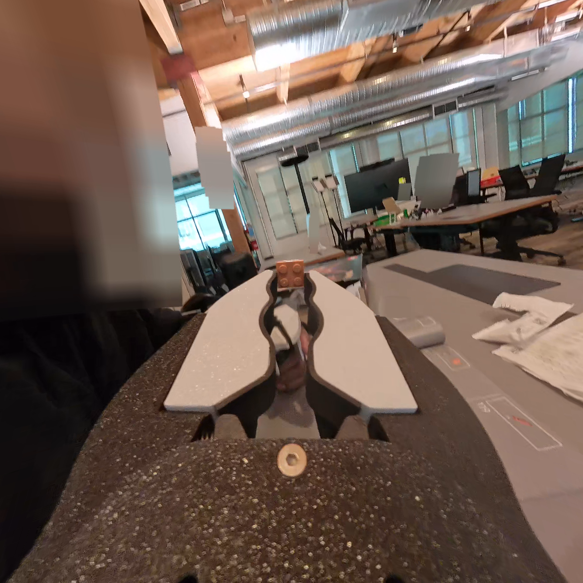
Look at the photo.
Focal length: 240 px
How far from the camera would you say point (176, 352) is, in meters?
0.078 meters.

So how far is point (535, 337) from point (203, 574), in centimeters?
39.6 centimeters.

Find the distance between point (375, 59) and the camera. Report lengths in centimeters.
438.0 centimeters.

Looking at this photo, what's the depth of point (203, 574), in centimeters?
3.7 centimeters.

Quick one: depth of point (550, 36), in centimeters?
424.7 centimeters.

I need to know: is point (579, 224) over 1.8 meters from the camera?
Yep.

